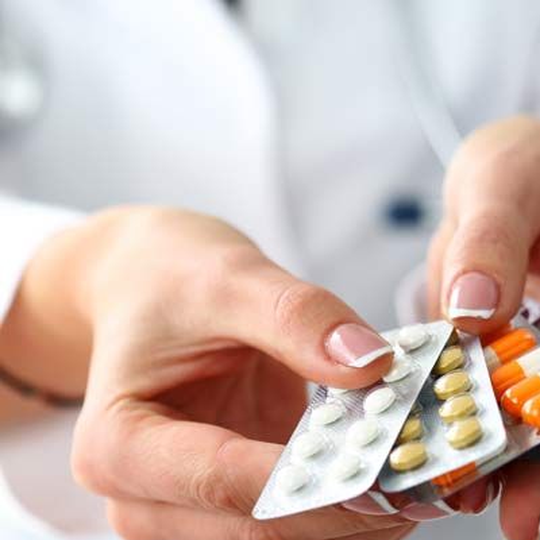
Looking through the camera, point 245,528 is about 50.6 cm away.
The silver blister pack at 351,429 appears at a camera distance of 47.2 cm.
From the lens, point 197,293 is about 53.3 cm away.
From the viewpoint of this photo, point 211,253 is 54.3 cm away.
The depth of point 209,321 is 53.1 cm.
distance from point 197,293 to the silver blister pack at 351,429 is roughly 8.6 cm
